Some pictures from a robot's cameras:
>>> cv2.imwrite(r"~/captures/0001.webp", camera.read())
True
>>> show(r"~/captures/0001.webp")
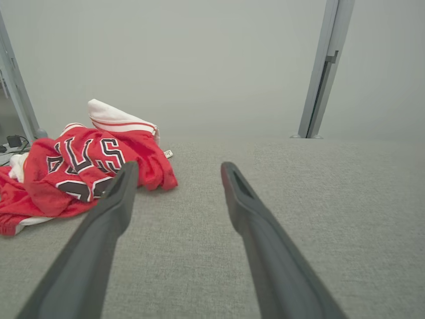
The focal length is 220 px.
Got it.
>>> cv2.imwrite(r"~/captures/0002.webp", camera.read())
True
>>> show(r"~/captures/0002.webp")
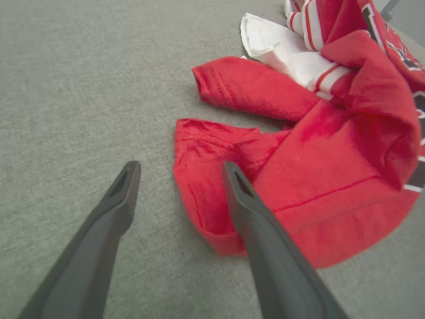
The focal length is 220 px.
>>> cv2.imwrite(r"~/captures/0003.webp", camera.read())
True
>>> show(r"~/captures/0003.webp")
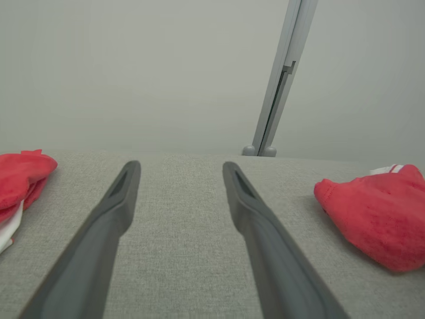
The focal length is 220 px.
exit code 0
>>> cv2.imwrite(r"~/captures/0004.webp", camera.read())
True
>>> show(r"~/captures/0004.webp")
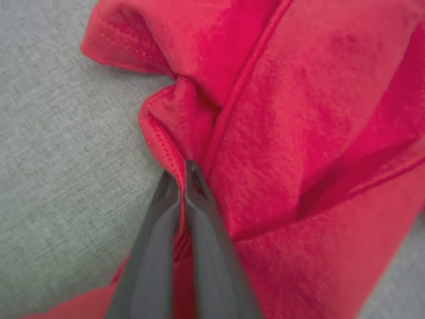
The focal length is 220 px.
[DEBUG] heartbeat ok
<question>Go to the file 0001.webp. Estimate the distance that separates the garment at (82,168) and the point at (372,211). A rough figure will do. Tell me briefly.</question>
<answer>Roughly 35 cm.</answer>
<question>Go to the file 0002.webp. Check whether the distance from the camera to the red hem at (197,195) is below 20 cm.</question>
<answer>Yes</answer>
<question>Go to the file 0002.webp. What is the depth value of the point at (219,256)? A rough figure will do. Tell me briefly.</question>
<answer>It's about 11 cm away.</answer>
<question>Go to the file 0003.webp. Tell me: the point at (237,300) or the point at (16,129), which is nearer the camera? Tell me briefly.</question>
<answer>The point at (237,300) is closer.</answer>
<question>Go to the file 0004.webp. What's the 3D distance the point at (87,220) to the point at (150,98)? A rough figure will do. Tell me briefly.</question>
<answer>Around 6 cm, point to point.</answer>
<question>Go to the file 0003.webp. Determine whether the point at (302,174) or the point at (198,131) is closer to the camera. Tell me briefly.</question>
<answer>The point at (302,174) is nearer the lens.</answer>
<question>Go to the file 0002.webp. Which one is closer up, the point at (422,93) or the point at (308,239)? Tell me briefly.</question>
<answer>Looks like the point at (308,239).</answer>
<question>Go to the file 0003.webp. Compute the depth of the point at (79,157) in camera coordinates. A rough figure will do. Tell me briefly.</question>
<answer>Somewhere near 33 cm.</answer>
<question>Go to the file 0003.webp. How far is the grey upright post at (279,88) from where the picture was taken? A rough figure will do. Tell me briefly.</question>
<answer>Roughly 65 cm.</answer>
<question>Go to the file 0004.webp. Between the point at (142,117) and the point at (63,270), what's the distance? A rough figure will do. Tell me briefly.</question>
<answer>7 cm</answer>
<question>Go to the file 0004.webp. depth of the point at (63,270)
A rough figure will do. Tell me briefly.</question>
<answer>It's 8 cm away.</answer>
